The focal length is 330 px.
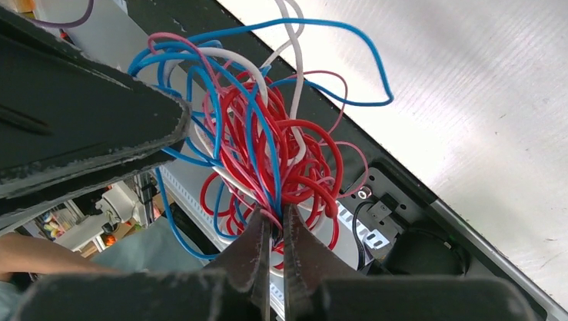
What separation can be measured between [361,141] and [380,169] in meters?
0.032

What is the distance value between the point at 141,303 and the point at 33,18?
3.345 feet

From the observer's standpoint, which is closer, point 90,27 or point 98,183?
point 98,183

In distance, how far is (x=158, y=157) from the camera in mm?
128

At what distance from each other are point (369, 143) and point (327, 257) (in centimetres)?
24.0

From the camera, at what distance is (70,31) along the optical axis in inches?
27.31

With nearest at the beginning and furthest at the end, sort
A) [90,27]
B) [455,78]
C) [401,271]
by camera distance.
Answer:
[455,78] < [401,271] < [90,27]

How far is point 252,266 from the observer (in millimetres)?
78

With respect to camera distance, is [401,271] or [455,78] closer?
[455,78]

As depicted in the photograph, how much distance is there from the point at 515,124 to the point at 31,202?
10.41 inches

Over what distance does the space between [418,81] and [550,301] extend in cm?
21.3

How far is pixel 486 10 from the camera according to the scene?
199 mm

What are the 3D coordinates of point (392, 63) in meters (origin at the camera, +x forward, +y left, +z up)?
(0.255, -0.083, 0.074)

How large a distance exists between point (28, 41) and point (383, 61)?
22.8cm

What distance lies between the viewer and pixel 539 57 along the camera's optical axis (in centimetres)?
19.3

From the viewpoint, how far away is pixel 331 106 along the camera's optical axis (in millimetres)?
319

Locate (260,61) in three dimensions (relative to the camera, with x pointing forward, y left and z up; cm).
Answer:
(35.2, 2.5, 10.4)

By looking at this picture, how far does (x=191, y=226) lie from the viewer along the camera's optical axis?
0.855 m

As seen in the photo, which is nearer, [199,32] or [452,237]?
[452,237]

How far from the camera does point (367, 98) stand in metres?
0.287

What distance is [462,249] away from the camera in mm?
294

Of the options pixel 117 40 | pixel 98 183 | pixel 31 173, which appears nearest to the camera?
pixel 31 173

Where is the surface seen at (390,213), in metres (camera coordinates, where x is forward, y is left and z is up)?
(0.326, -0.105, -0.053)
